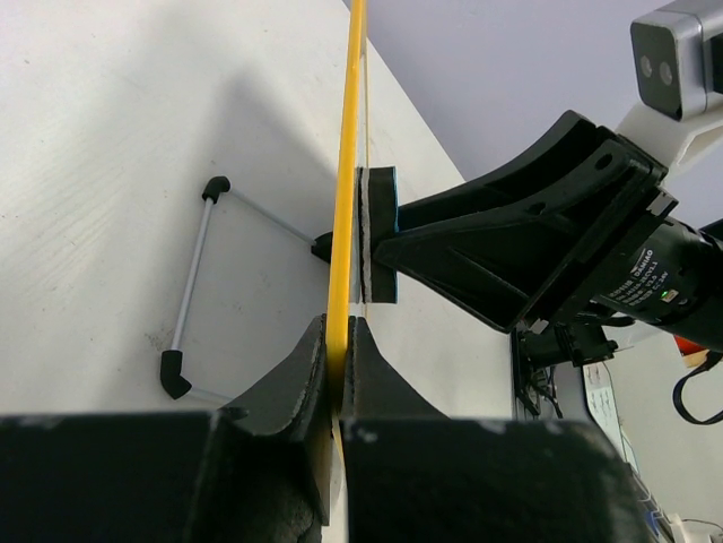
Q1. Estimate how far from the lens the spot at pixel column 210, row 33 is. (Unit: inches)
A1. 15.1 in

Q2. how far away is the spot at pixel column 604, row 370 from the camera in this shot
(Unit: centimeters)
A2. 120.8 cm

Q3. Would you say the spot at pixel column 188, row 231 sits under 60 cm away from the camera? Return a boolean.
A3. true

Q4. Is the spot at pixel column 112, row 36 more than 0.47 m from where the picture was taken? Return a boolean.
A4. false

